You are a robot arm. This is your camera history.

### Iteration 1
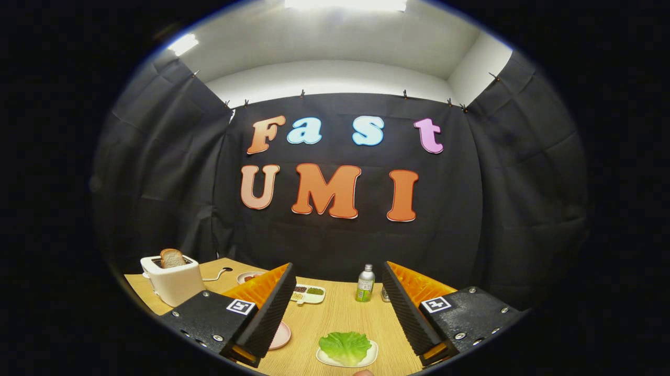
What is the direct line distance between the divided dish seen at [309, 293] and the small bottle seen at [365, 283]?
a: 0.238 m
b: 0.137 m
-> a
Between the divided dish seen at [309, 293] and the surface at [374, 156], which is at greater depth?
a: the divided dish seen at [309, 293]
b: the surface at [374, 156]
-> b

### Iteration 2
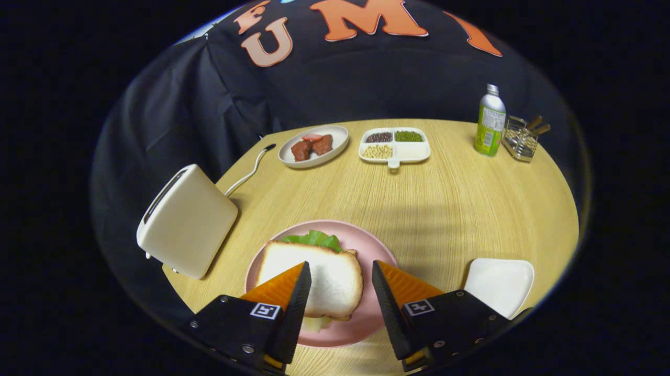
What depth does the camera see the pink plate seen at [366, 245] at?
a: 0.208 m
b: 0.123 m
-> a
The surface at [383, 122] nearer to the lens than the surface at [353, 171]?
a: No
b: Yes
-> a
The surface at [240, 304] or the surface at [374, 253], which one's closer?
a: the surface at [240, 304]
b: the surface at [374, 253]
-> a
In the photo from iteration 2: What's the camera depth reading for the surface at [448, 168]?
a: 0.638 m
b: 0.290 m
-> b
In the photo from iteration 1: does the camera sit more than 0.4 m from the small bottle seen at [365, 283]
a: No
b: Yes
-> b
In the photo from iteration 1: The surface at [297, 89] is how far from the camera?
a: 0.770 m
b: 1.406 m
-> b
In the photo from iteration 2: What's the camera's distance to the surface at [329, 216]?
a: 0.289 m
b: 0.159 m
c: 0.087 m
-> a
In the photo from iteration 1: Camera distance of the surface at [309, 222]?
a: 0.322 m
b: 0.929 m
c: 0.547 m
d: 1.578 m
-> b
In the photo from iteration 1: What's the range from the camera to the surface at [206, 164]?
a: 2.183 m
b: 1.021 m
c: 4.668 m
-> b
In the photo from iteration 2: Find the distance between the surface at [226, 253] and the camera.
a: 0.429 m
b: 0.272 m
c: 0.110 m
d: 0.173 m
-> b
